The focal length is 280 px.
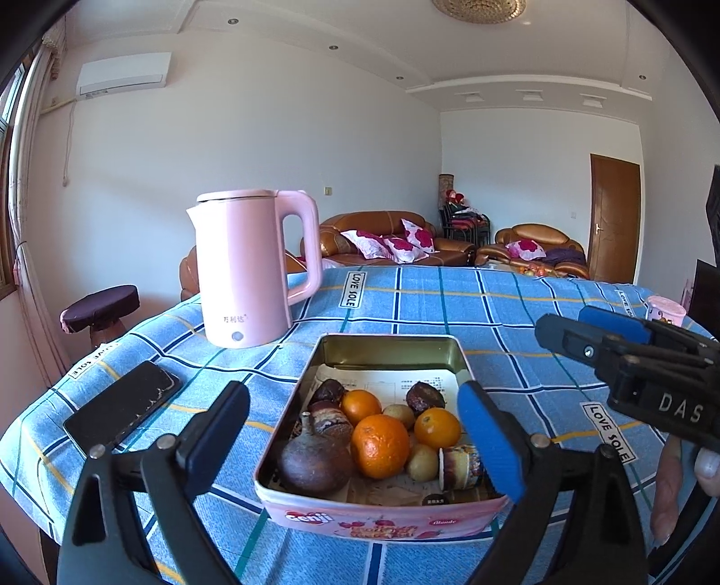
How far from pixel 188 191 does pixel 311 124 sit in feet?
4.680

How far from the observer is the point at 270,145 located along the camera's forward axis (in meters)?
2.137

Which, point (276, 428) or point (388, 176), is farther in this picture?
point (388, 176)

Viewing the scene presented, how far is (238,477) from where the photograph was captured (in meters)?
0.168

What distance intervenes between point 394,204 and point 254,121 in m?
2.124

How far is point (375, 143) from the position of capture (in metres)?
3.011

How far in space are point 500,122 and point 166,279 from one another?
4903mm

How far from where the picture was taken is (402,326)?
1.328 ft

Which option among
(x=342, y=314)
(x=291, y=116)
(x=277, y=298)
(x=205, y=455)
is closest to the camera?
(x=205, y=455)

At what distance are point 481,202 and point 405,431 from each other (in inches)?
179.78

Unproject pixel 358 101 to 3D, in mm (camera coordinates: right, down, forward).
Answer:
(82, -2509, 2661)

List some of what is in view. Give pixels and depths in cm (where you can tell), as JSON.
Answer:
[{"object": "pink tin", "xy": [383, 518], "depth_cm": 11.2}, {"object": "white wall air conditioner", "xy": [124, 74]}, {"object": "flat black smartphone", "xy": [123, 407]}, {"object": "tall pink plastic electric kettle", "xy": [254, 270], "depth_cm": 35.0}, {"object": "blue checked tablecloth", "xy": [450, 306], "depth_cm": 43.3}]

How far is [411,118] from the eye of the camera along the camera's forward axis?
3356 millimetres

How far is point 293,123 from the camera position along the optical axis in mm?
2214

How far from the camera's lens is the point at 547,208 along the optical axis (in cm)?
313.5

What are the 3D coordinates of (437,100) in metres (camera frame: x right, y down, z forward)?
(1.353, -3.288, 3.287)

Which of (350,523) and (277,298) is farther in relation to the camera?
(277,298)

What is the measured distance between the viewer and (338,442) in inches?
6.54
